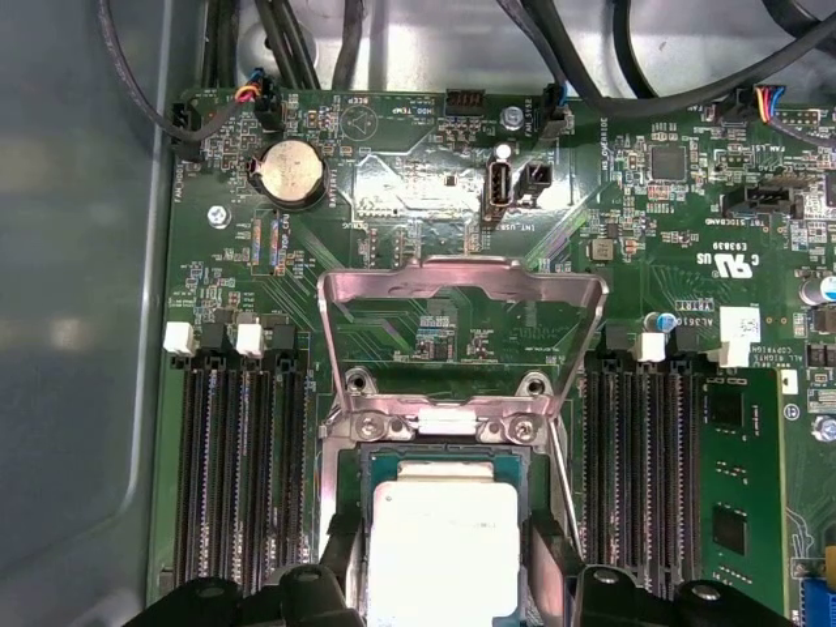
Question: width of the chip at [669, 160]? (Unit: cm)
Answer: Approximately 1.2 centimeters.

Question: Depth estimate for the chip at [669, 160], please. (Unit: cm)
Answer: Looks like 17.0 centimeters.

